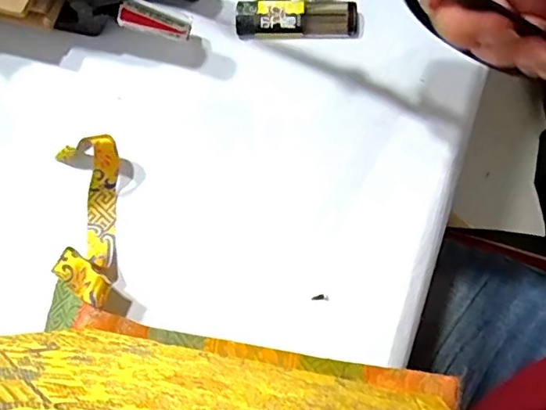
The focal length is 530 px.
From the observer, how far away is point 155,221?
12.66 inches

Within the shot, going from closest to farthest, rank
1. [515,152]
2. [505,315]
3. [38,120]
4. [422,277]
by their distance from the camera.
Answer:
[422,277], [38,120], [505,315], [515,152]

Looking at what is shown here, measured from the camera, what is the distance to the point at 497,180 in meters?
1.101

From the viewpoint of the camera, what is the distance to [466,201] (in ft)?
3.745

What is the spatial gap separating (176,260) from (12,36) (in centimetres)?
19.9

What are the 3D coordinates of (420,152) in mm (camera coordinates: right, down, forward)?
(94, -33, 338)

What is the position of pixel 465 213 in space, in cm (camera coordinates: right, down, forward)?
(41.9, 1.8, 115.1)

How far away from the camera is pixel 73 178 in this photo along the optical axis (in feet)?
1.095

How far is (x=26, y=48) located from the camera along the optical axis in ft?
1.190

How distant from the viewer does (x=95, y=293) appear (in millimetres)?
276

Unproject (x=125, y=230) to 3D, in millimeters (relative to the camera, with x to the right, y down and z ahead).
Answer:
(-88, 15, 316)

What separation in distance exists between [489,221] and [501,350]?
78.0 centimetres

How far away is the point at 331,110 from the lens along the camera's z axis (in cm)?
34.4

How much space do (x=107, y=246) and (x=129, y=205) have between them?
2.8cm

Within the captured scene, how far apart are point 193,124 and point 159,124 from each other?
0.022 m

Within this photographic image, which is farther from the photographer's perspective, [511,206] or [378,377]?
[511,206]

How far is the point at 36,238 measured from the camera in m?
0.321

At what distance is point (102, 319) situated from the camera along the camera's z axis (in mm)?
278

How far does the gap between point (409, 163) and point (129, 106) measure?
0.608 feet

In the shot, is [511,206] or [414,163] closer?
[414,163]

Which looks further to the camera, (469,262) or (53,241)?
(469,262)

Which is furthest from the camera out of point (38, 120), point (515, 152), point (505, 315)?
point (515, 152)

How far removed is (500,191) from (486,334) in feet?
2.503
